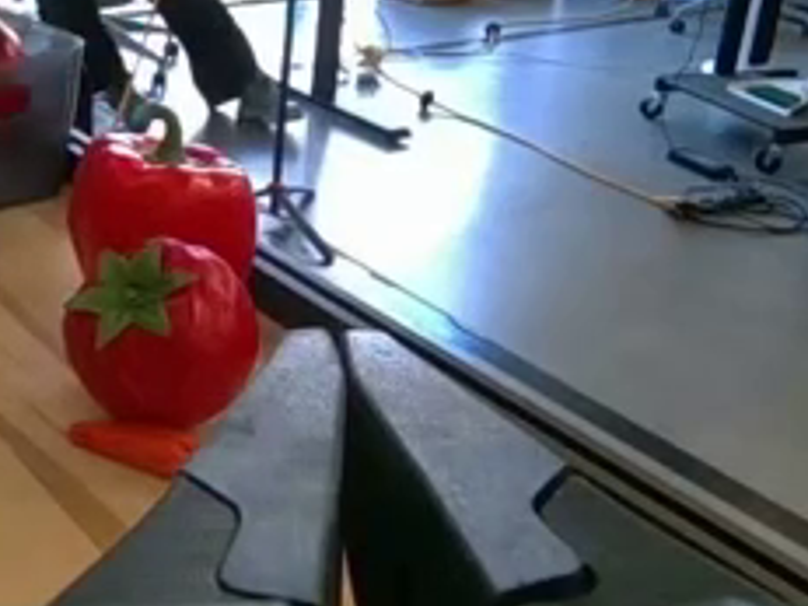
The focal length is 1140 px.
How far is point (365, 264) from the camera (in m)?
2.62
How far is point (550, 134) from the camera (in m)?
3.52
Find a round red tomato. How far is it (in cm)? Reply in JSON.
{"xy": [162, 320], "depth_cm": 38.6}
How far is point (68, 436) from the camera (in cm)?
40.7
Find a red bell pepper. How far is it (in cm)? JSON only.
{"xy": [162, 187], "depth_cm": 44.7}
